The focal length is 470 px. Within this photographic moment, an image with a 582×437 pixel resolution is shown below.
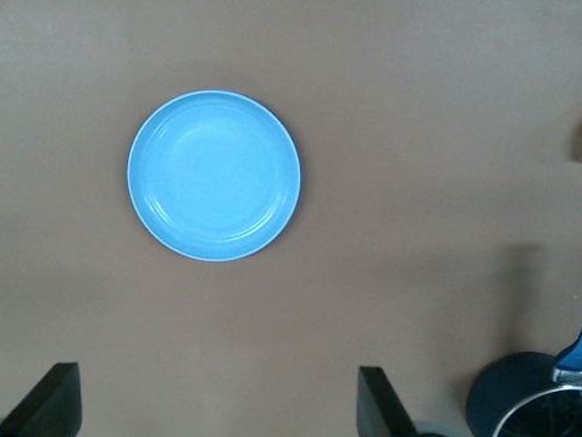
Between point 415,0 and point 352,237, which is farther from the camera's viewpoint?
point 352,237

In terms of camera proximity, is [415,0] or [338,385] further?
[338,385]

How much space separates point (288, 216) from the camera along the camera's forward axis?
56.0 centimetres

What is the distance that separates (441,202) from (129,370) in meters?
0.459

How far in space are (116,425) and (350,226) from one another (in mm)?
426

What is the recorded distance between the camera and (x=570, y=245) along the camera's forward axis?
61.0 cm

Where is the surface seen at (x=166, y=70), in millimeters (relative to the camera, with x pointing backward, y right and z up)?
(-527, -143, 170)

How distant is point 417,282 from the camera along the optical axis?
0.612m

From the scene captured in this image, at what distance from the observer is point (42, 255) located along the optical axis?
22.70 inches

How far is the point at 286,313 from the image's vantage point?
0.614 metres

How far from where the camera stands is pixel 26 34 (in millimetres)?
508

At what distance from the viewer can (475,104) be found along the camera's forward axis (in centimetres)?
55.8

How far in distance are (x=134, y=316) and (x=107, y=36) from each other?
0.347 metres

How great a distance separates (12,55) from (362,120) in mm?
412

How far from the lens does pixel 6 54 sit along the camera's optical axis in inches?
20.15

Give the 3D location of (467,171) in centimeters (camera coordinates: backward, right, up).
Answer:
(-57.8, 21.0, 5.6)

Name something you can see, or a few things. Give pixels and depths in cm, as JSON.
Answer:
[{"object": "blue plate", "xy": [214, 175], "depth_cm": 55.6}]

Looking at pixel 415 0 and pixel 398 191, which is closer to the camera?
pixel 415 0
